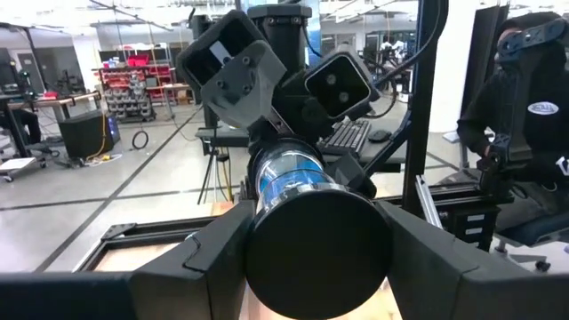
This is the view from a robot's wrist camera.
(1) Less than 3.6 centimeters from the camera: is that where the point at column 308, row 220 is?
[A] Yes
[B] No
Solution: [B]
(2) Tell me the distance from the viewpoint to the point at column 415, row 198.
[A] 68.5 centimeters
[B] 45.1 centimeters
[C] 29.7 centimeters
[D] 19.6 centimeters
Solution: [A]
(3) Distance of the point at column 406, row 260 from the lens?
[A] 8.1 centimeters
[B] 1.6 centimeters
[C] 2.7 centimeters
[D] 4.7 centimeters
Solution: [A]
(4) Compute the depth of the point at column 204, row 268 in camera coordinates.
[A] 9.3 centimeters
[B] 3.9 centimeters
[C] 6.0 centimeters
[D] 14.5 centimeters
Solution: [C]
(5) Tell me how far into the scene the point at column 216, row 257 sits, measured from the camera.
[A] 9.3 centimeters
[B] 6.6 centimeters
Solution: [B]
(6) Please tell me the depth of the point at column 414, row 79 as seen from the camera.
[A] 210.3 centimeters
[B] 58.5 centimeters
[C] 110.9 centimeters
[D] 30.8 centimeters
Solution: [B]
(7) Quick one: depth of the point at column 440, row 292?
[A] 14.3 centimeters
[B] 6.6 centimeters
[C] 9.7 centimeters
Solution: [B]
